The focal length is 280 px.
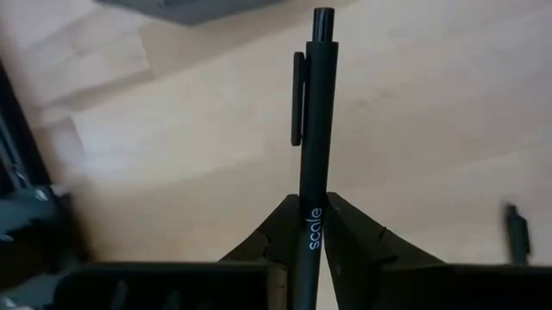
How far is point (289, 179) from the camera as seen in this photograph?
9.67 inches

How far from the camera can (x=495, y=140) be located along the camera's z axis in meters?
0.206

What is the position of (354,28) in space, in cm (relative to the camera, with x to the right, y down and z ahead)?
(5.8, -10.0, 21.4)

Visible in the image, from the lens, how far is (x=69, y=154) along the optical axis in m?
0.291

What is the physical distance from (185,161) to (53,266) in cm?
18.9

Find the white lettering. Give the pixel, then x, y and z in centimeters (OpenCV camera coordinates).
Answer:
(312, 237), at (1.2, 2.7, 9.6)

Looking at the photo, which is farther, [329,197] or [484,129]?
[484,129]

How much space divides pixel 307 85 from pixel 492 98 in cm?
18.8

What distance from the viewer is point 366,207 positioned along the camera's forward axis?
0.235 meters

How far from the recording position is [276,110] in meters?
0.237

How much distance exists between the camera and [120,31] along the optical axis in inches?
10.03

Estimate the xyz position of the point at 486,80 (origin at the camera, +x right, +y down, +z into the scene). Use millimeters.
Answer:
(151, -57, 201)

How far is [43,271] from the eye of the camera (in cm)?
28.9

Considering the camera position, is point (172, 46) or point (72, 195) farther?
point (72, 195)

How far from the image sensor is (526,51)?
193mm

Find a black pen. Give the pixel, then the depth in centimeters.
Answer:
(318, 113), 8.8 centimeters

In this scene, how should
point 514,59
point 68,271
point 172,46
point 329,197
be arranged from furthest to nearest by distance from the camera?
point 68,271
point 172,46
point 514,59
point 329,197

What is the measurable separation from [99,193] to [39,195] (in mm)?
56

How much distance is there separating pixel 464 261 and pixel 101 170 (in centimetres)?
34.8
